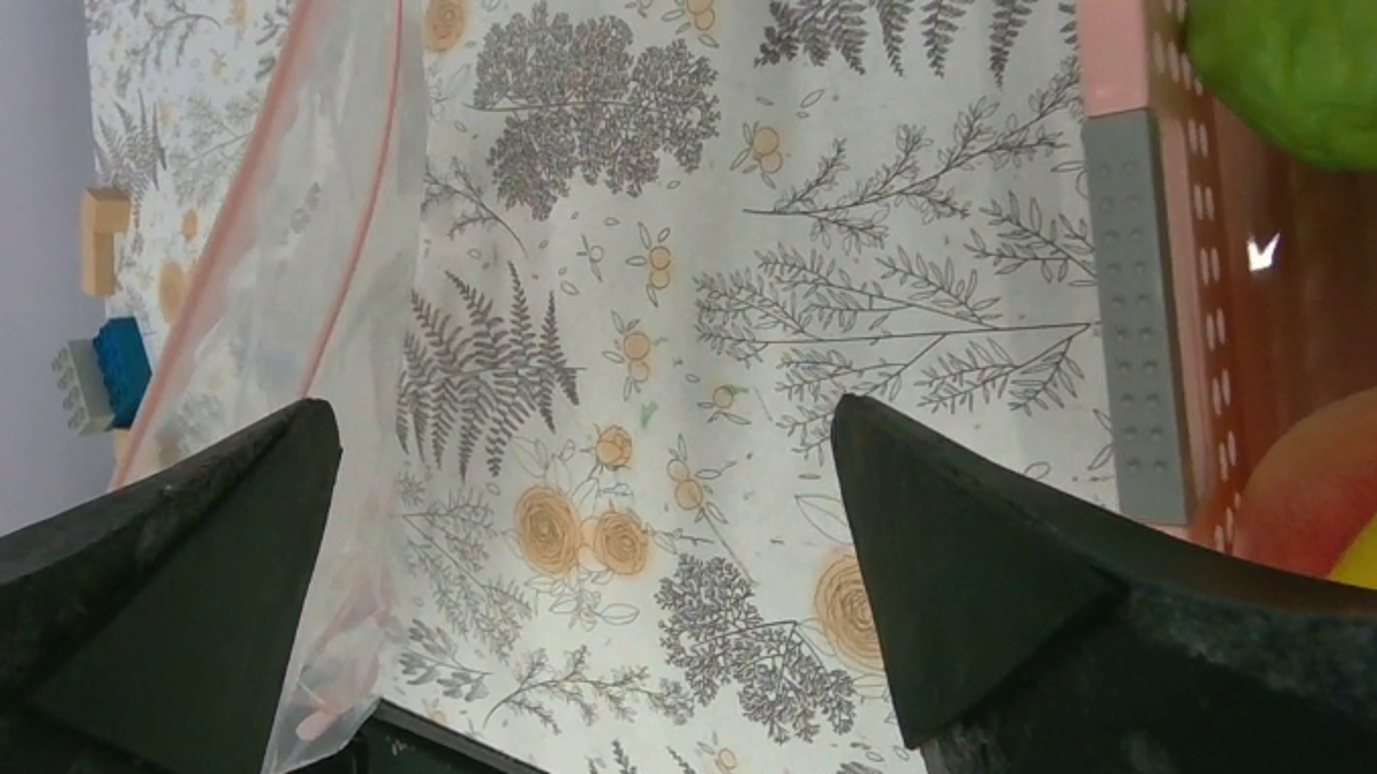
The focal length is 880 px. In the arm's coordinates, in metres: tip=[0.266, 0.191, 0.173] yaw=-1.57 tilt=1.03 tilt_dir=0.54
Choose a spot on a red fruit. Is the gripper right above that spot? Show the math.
Red fruit: pixel (1331, 472)
Going straight down, the gripper lands at: (936, 347)
Error right in the image ≈ 0.097 m
Error up in the image ≈ -0.014 m
Image right, in the arm's axes = (cos(yaw), sin(yaw)) = (cos(-1.57), sin(-1.57)) = (0.001, -1.000)
Image up, in the arm's axes = (-sin(yaw), cos(yaw)) = (1.000, 0.001)
Move = error right · image right + error up · image up = 0.097 · (0.001, -1.000) + (-0.014) · (1.000, 0.001) = (-0.014, -0.097) m
Goal = tip + move = (0.266, 0.191) + (-0.014, -0.097) = (0.252, 0.094) m
Distance to move = √((-0.014)² + (-0.097)²) = 0.098 m
Lined up (within 0.02 m)? 0.098 ≥ 0.02, so no
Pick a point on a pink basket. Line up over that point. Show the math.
Pink basket: pixel (1288, 281)
Going straight down, the gripper lands at: (936, 347)
Error right in the image ≈ 0.087 m
Error up in the image ≈ 0.021 m
Image right, in the arm's axes = (cos(yaw), sin(yaw)) = (cos(-1.57), sin(-1.57)) = (0.001, -1.000)
Image up, in the arm's axes = (-sin(yaw), cos(yaw)) = (1.000, 0.001)
Move = error right · image right + error up · image up = 0.087 · (0.001, -1.000) + 0.021 · (1.000, 0.001) = (0.021, -0.087) m
Goal = tip + move = (0.266, 0.191) + (0.021, -0.087) = (0.287, 0.104) m
Distance to move = √(0.021² + (-0.087)²) = 0.089 m
Already lined up (within 0.02 m)? 0.089 ≥ 0.02, so no
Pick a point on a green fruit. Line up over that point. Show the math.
Green fruit: pixel (1313, 21)
Going straight down, the gripper lands at: (936, 347)
Error right in the image ≈ 0.092 m
Error up in the image ≈ 0.069 m
Image right, in the arm's axes = (cos(yaw), sin(yaw)) = (cos(-1.57), sin(-1.57)) = (0.001, -1.000)
Image up, in the arm's axes = (-sin(yaw), cos(yaw)) = (1.000, 0.001)
Move = error right · image right + error up · image up = 0.092 · (0.001, -1.000) + 0.069 · (1.000, 0.001) = (0.069, -0.092) m
Goal = tip + move = (0.266, 0.191) + (0.069, -0.092) = (0.335, 0.099) m
Distance to move = √(0.069² + (-0.092)²) = 0.115 m
Already lined up (within 0.02 m)? 0.115 ≥ 0.02, so no
